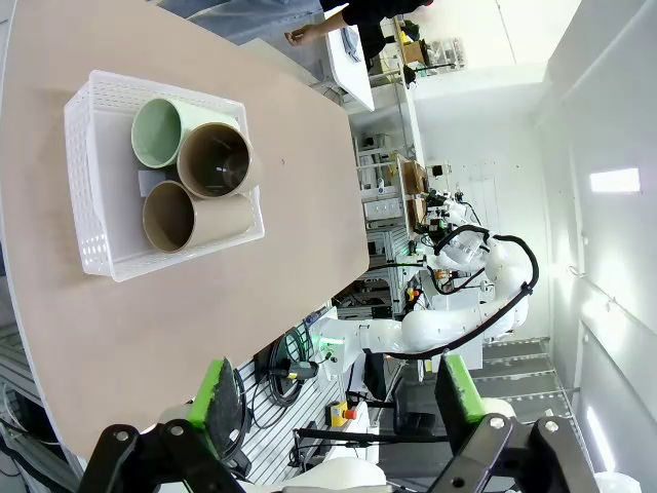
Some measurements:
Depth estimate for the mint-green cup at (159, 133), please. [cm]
about 44 centimetres
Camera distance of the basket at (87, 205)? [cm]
about 33 centimetres
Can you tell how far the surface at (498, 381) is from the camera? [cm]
about 373 centimetres
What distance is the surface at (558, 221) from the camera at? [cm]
about 380 centimetres
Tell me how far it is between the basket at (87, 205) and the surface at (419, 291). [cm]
about 271 centimetres
